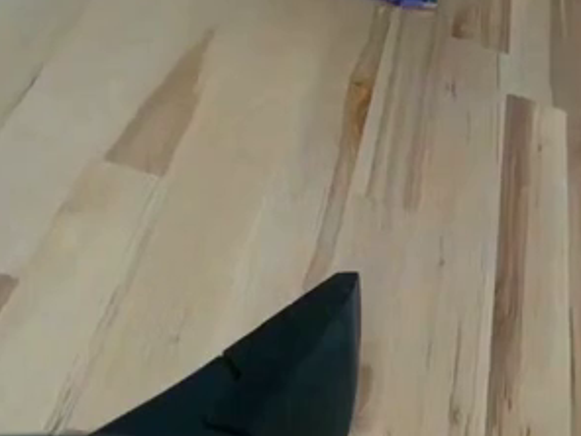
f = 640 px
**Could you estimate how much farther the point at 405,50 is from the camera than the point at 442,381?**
0.113 m.

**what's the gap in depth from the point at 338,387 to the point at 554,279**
0.241 m.

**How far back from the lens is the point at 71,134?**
0.350 m.

